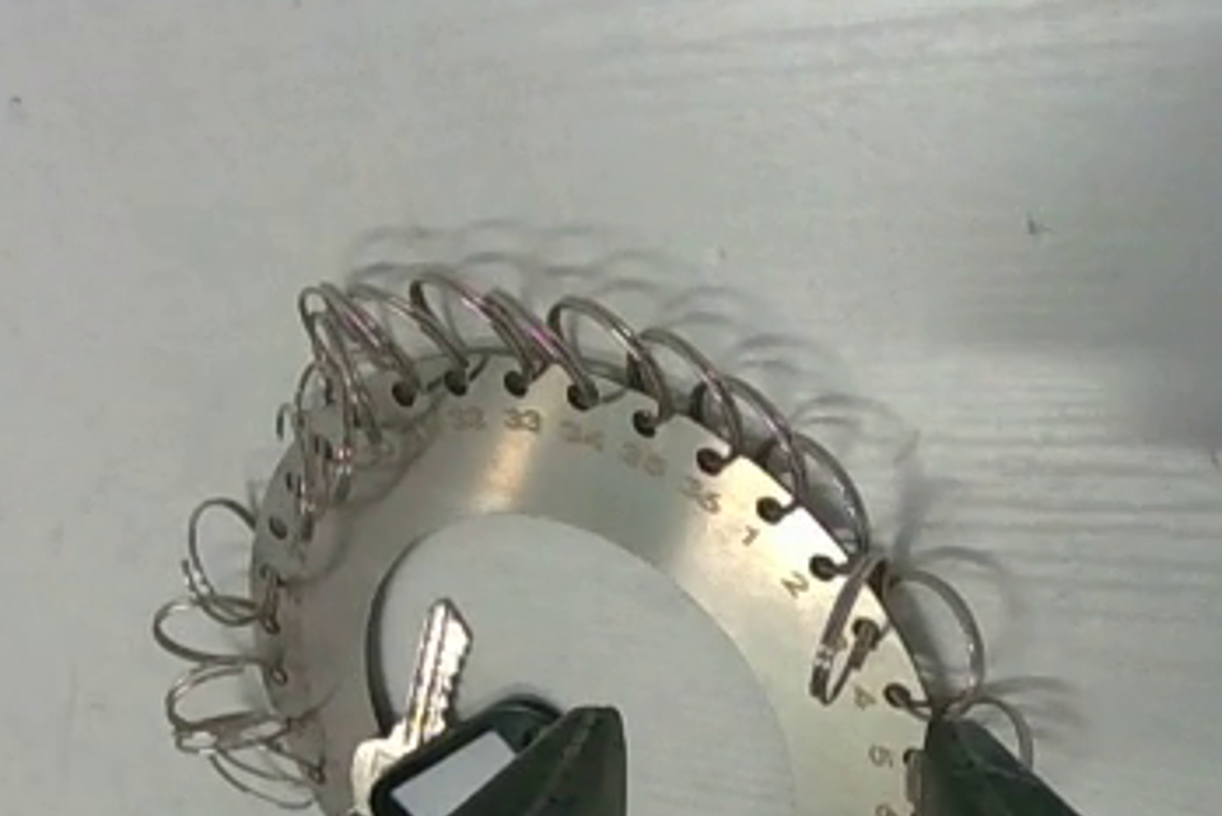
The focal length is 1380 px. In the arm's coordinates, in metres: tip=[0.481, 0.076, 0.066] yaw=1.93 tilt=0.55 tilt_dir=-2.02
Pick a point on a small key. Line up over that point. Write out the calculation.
Small key: at (442, 642)
Spot straight below the gripper: (938, 520)
Error right in the picture ≈ -0.090 m
Error up in the picture ≈ -0.040 m
Picture right, in the arm's axes = (cos(yaw), sin(yaw)) = (cos(1.93), sin(1.93)) = (-0.352, 0.936)
Picture up, in the arm's axes = (-sin(yaw), cos(yaw)) = (-0.936, -0.352)
Move = error right × picture right + error up × picture up = -0.090 × (-0.352, 0.936) + (-0.040) × (-0.936, -0.352) = (0.069, -0.070) m
New position = tip + move = (0.481, 0.076) + (0.069, -0.070) = (0.550, 0.006) m
Distance to move = √(0.069² + (-0.070)²) = 0.098 m
Lined up before moving (within 0.02 m)? 0.098 ≥ 0.02, so no
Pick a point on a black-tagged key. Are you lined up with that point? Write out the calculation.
Black-tagged key: at (442, 772)
Spot straight below the gripper: (938, 520)
Error right in the picture ≈ -0.089 m
Error up in the picture ≈ -0.065 m
Picture right, in the arm's axes = (cos(yaw), sin(yaw)) = (cos(1.93), sin(1.93)) = (-0.352, 0.936)
Picture up, in the arm's axes = (-sin(yaw), cos(yaw)) = (-0.936, -0.352)
Move = error right × picture right + error up × picture up = -0.089 × (-0.352, 0.936) + (-0.065) × (-0.936, -0.352) = (0.092, -0.060) m
New position = tip + move = (0.481, 0.076) + (0.092, -0.060) = (0.573, 0.016) m
Distance to move = √(0.092² + (-0.060)²) = 0.110 m
Lined up (within 0.02 m)? 0.110 ≥ 0.02, so no
